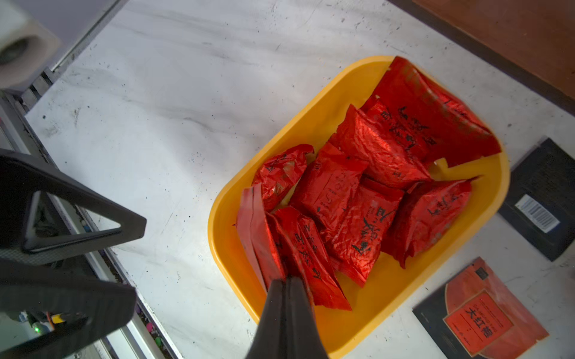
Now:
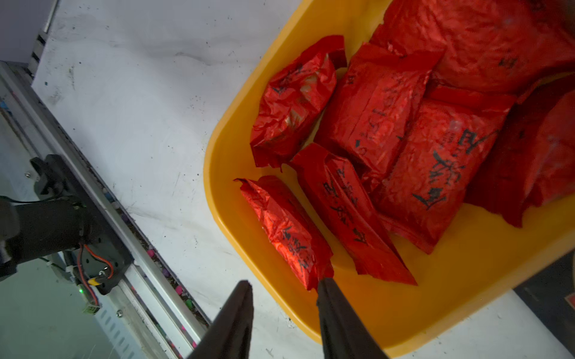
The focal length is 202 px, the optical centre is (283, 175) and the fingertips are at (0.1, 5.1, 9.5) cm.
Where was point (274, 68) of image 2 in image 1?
[268, 155]
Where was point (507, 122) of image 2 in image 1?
[400, 205]
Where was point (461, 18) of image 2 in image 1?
[374, 147]
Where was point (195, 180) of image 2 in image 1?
[186, 221]
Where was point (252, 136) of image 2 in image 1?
[248, 197]
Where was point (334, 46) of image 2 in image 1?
[306, 148]
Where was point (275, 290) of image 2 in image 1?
[255, 314]
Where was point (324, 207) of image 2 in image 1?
[294, 251]
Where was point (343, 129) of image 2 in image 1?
[310, 198]
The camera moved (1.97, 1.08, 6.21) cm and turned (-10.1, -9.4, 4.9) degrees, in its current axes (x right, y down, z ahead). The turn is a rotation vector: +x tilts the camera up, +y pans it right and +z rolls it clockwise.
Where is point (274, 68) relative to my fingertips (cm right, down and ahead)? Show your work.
Match in image 1: (268, 155)
Lens distortion: small, but non-square pixels can throw off triangulation
Depth: about 12.5 cm
Right of the camera: about -0.6 cm
Down from the camera: about -6.2 cm
From the fingertips = (right, down, depth) - fingertips = (-0.6, -6.2, 12.5) - (0.1, 5.1, 9.5) = (-0.7, -11.3, 3.0) cm
Is that point where the fingertips would close? no
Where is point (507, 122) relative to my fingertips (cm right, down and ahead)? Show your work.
Match in image 1: (400, 205)
Lens distortion: small
Corrected for the turn = (400, 205) rotated by (10.1, 9.4, -4.9) degrees = (449, 158)
Parallax in x = 449 - 507 = -58 px
Pixels from centre = 449 - 283 = 166 px
Depth = (focal length * move right - pixels from centre * move ahead) / parallax = (202 * 1.97 - 166 * 6.21) / (-58) = (397.94 - 1030.86) / (-58) = -632.92 / (-58) = 10.9 cm
Right of the camera: about 12.1 cm
Down from the camera: about -2.7 cm
From the fingertips = (right, down, depth) - fingertips = (12.1, -2.7, 10.9) - (0.1, 5.1, 9.5) = (12.0, -7.8, 1.4) cm
Is that point where the fingertips would close? no
